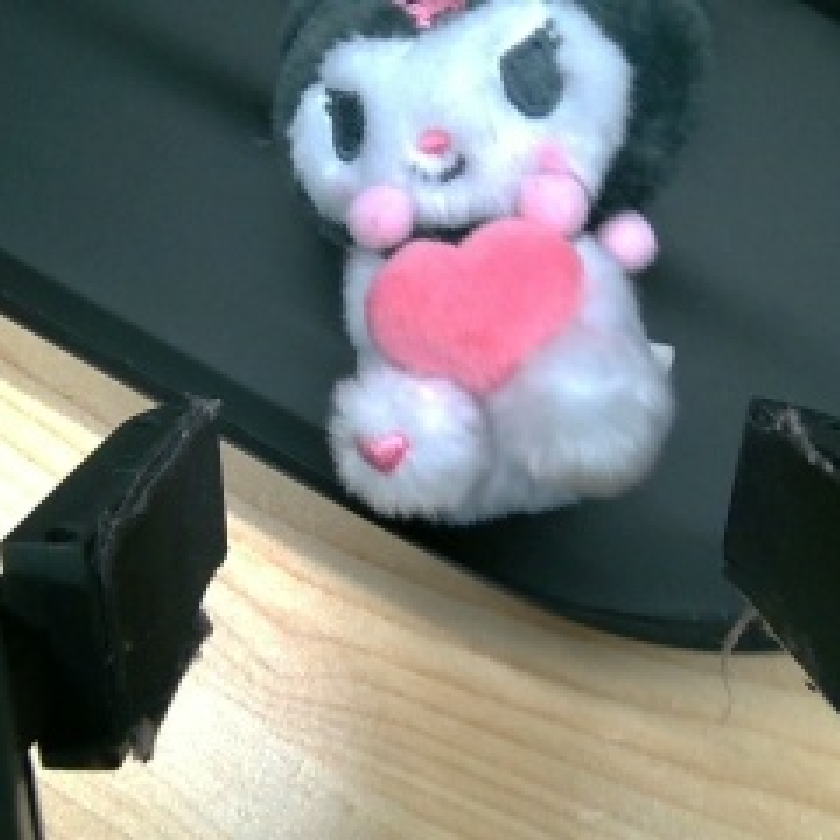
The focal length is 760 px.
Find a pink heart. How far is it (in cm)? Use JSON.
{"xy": [474, 299], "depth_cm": 11.0}
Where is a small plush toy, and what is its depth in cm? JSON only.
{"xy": [484, 113], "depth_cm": 11.6}
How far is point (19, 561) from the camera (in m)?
0.07
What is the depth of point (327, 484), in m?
0.15
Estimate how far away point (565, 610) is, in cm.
14.5
